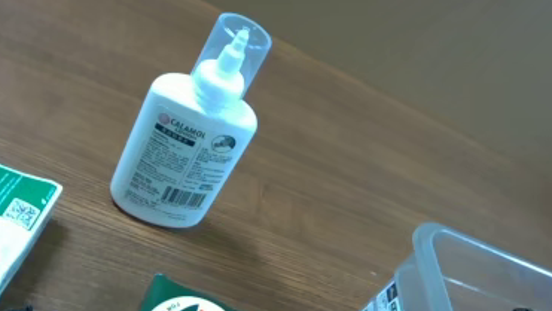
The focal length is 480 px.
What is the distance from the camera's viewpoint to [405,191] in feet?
1.64

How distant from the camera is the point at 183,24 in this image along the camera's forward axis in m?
0.52

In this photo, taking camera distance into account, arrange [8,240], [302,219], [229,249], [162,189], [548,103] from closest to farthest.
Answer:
[8,240] → [162,189] → [229,249] → [302,219] → [548,103]

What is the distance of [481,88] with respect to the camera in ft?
2.15

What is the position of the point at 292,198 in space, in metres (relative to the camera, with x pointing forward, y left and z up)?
(0.398, -0.013, -0.036)

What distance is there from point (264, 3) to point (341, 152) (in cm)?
22.4

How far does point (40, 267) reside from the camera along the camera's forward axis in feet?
0.82

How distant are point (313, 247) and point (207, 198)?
0.11m

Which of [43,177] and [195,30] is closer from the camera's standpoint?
[43,177]

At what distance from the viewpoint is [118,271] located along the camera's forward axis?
0.27 meters

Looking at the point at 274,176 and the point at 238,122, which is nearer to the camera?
the point at 238,122

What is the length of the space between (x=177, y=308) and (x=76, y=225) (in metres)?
0.09

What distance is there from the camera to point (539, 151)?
2.332 feet

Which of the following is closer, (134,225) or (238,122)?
(238,122)

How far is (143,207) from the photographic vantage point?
0.30 meters

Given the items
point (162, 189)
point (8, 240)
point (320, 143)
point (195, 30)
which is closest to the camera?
point (8, 240)

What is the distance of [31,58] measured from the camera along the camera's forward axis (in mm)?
366

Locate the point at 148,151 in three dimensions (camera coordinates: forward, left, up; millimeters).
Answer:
(273, 72, 2)

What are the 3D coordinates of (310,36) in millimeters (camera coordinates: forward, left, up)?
(617, -43, 151)

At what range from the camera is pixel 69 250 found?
10.45 inches

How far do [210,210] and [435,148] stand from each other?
37.0 cm

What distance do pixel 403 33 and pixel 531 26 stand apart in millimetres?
158

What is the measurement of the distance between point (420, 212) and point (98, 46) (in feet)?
1.11
